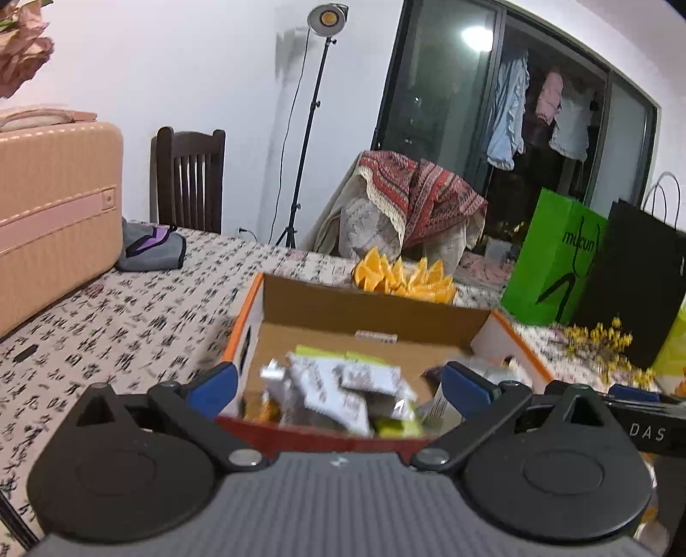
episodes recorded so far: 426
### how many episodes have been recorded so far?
426 episodes

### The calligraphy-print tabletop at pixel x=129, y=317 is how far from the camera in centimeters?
33.8cm

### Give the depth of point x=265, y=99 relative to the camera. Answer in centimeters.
141.3cm

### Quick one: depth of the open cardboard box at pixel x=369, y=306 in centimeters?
40.6cm

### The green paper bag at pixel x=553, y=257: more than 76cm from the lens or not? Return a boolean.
false

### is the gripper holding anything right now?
No, nothing between the jaws

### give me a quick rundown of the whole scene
A two-jaw gripper faces a table with a black-and-white script-patterned cover, and an open box of small packets sits just beyond it. Around the table are a suitcase, shopping bags and some yellow flowers. Behind it there's a dark wooden chair, a lamp on a stand, and a window with clothes hanging beyond it.

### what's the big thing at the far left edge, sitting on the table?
It's a peach-colored suitcase with a pink band across it.

